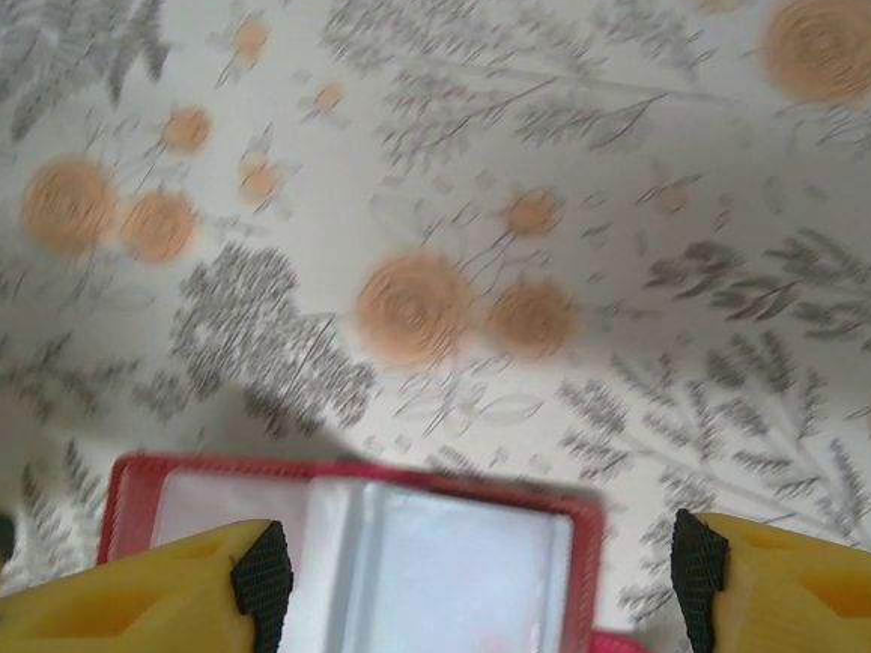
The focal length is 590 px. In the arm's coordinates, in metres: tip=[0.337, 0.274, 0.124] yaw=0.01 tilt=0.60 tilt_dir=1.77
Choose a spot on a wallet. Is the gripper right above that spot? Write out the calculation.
Wallet: at (441, 548)
Spot straight below the gripper: (518, 473)
Gap right in the picture ≈ -0.025 m
Gap up in the picture ≈ -0.023 m
Picture right, in the arm's axes = (cos(yaw), sin(yaw)) = (cos(0.01), sin(0.01)) = (1.000, 0.010)
Picture up, in the arm's axes = (-sin(yaw), cos(yaw)) = (-0.010, 1.000)
Move = gap right × picture right + gap up × picture up = -0.025 × (1.000, 0.010) + (-0.023) × (-0.010, 1.000) = (-0.025, -0.023) m
Target = tip + move = (0.337, 0.274) + (-0.025, -0.023) = (0.312, 0.251) m
Distance to move = √((-0.025)² + (-0.023)²) = 0.034 m
Lined up (within 0.02 m)? 0.034 ≥ 0.02, so no
